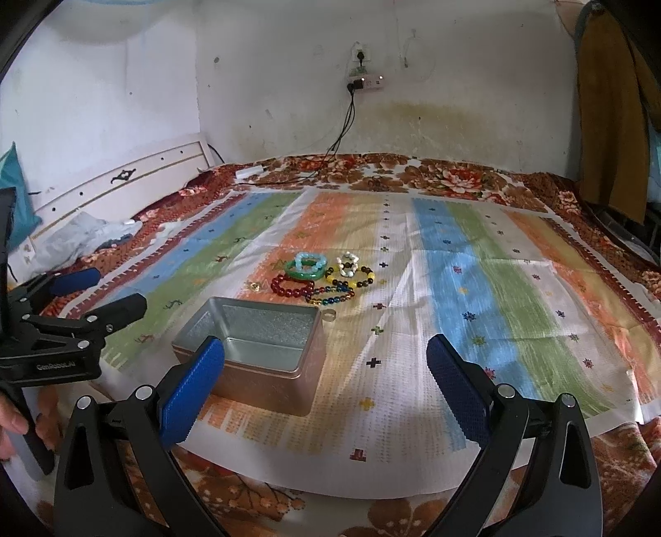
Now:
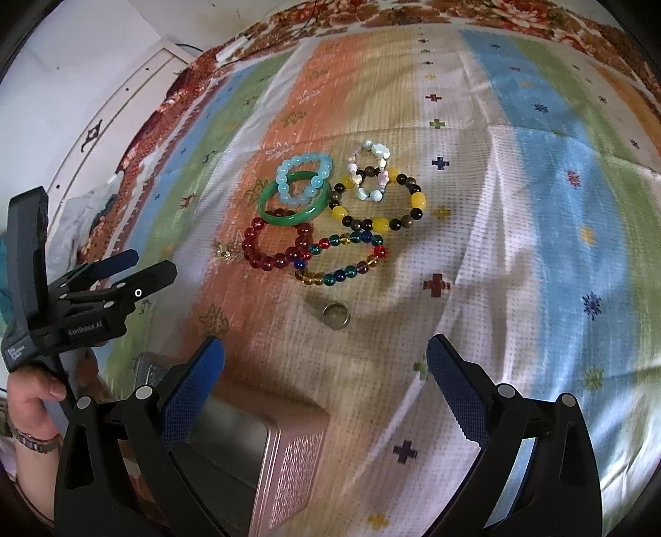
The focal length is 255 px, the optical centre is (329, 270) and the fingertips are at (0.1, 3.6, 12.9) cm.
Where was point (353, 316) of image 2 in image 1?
[337, 316]
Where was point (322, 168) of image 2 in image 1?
[321, 261]
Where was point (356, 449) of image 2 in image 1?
[344, 367]
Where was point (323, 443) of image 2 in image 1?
[323, 366]
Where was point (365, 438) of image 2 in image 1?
[349, 361]
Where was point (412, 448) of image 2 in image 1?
[377, 360]
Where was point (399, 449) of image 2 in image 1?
[370, 362]
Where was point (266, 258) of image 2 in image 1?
[287, 292]
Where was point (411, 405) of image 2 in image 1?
[372, 344]
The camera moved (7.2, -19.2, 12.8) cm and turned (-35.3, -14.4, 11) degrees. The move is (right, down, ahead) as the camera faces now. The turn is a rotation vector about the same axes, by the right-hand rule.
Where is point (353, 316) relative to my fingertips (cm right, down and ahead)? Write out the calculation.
Match in image 1: (337, 316)
Lens distortion: small
Corrected for the turn = (337, 316) rotated by (35.3, 14.4, -11) degrees = (402, 139)
Parallax in y = 139 - 316 = -177 px
Pixels from centre = 139 - 270 = -131 px
Depth = (focal length * move down - pixels from centre * move ahead) / parallax = (255 * (-19.2) - (-131) * 12.8) / (-177) = (-4896 - (-1676.8)) / (-177) = -3219.2 / (-177) = 18.2 cm
Right of the camera = (x - centre x) * depth / focal length = (353 - 329) * 18.2 / 255 = 1.7 cm
Down from the camera = (y - centre y) * depth / focal length = (316 - 270) * 18.2 / 255 = 3.3 cm
From the fingertips = (right, down, depth) - fingertips = (1.7, 3.3, 18.2) - (0.1, 3.6, 12.9) = (1.6, -0.3, 5.3) cm
If I closed now, would that point be between the fingertips? no
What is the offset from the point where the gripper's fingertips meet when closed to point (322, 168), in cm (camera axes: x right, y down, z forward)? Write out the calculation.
Match in image 1: (321, 261)
Lens distortion: small
Corrected for the turn = (321, 261) rotated by (35.3, 14.4, -11) degrees = (374, 68)
Parallax in y = 68 - 168 = -100 px
Pixels from centre = 68 - 270 = -202 px
Depth = (focal length * move down - pixels from centre * move ahead) / parallax = (255 * (-19.2) - (-202) * 12.8) / (-100) = (-4896 - (-2585.6)) / (-100) = -2310.4 / (-100) = 23.1 cm
Right of the camera ~ -0.7 cm
Down from the camera ~ -9.8 cm
From the fingertips = (right, down, depth) - fingertips = (-0.7, -9.8, 23.1) - (0.1, 3.6, 12.9) = (-0.8, -13.4, 10.2) cm
If I closed now, would that point be between the fingertips? no
